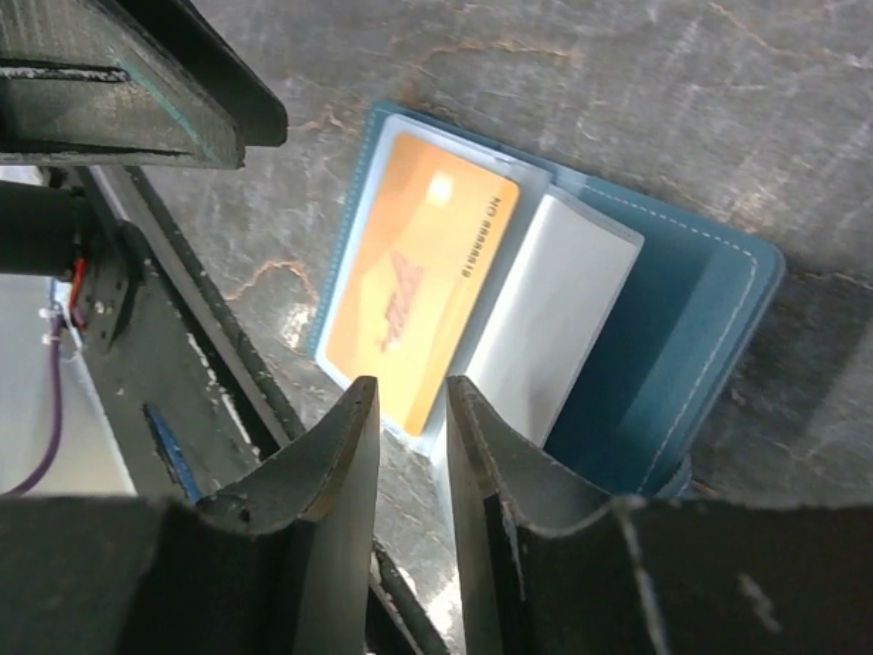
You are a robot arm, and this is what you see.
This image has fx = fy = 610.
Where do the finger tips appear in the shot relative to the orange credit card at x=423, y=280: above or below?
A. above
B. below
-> B
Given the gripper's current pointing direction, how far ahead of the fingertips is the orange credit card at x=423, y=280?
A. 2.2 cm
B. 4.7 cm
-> B
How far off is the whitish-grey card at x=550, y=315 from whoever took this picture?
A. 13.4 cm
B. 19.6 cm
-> A
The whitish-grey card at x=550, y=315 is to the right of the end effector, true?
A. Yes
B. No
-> A
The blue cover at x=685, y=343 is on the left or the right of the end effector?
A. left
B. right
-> B
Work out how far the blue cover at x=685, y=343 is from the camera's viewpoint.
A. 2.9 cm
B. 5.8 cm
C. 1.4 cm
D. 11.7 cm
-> D
